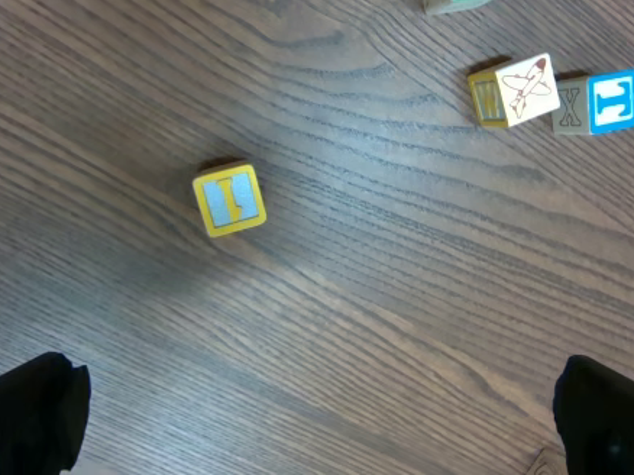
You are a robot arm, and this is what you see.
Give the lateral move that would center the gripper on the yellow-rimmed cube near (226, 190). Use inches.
left by 1.4 inches
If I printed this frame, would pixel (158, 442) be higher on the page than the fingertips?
nope
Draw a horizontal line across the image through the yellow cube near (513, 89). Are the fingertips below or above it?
below
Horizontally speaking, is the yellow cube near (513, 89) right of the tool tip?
yep
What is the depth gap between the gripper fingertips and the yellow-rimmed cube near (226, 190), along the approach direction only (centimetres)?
13.6 centimetres
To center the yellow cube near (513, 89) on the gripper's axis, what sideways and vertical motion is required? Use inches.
right by 4.2 inches and up by 1.0 inches
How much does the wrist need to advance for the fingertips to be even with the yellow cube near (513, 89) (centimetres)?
17.0 centimetres
